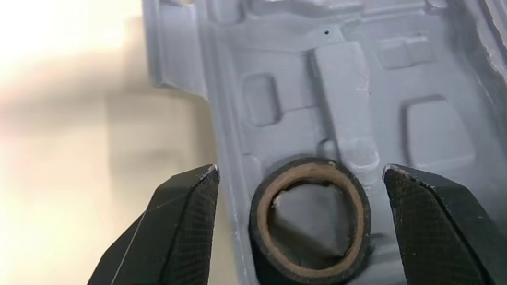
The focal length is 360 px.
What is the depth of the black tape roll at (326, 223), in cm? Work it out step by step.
Actual span: about 4.1 cm
Opposite edges: (251, 236), (370, 216)
Span in pixels = sqrt((370 - 251)^2 + (236 - 216)^2) = 121 px
Distance from the camera = focal length * actual span / span in pixels = 360 * 4.1 / 121 = 12.2 cm
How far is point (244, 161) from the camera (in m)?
0.131
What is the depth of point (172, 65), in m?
0.128
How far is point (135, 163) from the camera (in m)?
0.139
